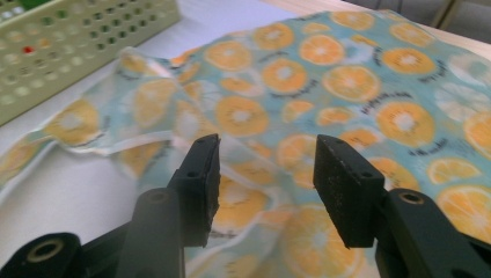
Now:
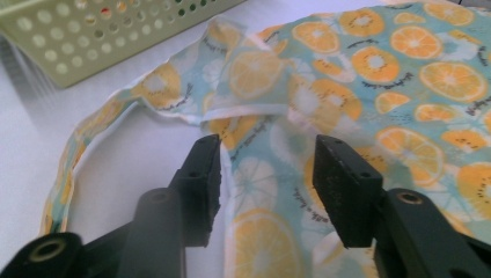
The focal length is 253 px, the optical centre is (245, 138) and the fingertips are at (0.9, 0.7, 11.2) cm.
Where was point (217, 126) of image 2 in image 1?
[129, 156]
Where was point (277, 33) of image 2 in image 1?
[192, 56]
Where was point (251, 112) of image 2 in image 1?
[152, 140]
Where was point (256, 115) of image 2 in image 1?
[157, 142]
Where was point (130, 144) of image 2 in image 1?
[45, 185]
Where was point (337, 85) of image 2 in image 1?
[245, 100]
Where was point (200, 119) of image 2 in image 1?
[111, 152]
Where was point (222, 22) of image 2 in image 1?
[133, 54]
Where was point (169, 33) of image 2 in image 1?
[91, 68]
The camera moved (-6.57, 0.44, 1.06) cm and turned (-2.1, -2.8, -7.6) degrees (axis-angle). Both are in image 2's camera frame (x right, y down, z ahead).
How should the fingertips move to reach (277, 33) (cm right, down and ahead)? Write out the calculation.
Same point in image 1: (192, 56)
Lens distortion: small
Corrected for the turn = (192, 56) rotated by (2.1, 2.8, 7.6) degrees = (216, 41)
Shift in x = 216 - 277 = -61 px
Pixels from centre = 216 - 245 = -29 px
Depth = (focal length · move right - pixels from centre · move ahead) / shift = (253 · (-6.57) - (-29) · 1.06) / (-61) = (-1662.21 - (-30.74)) / (-61) = -1631.47 / (-61) = 26.7 cm
Right of the camera = (x - centre x) · depth / focal length = (277 - 245) · 26.7 / 253 = 3.4 cm
Down from the camera = (y - centre y) · depth / focal length = (33 - 138) · 26.7 / 253 = -11.1 cm
From the fingertips = (right, down, depth) - fingertips = (3.4, -11.1, 26.7) - (0.9, 0.7, 11.2) = (2.5, -11.8, 15.5) cm
Would the fingertips close on that exact spot? no
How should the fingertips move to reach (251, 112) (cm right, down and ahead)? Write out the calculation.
Same point in image 1: (152, 140)
Lens distortion: small
Corrected for the turn = (152, 140) rotated by (2.1, 2.8, 7.6) degrees = (167, 119)
Shift in x = 167 - 251 = -84 px
Pixels from centre = 167 - 245 = -78 px
Depth = (focal length · move right - pixels from centre · move ahead) / shift = (253 · (-6.57) - (-78) · 1.06) / (-84) = (-1662.21 - (-82.68)) / (-84) = -1579.53 / (-84) = 18.8 cm
Right of the camera = (x - centre x) · depth / focal length = (251 - 245) · 18.8 / 253 = 0.4 cm
Down from the camera = (y - centre y) · depth / focal length = (112 - 138) · 18.8 / 253 = -1.9 cm
From the fingertips = (right, down, depth) - fingertips = (0.4, -1.9, 18.8) - (0.9, 0.7, 11.2) = (-0.5, -2.6, 7.6) cm
Would the fingertips close on that exact spot? no
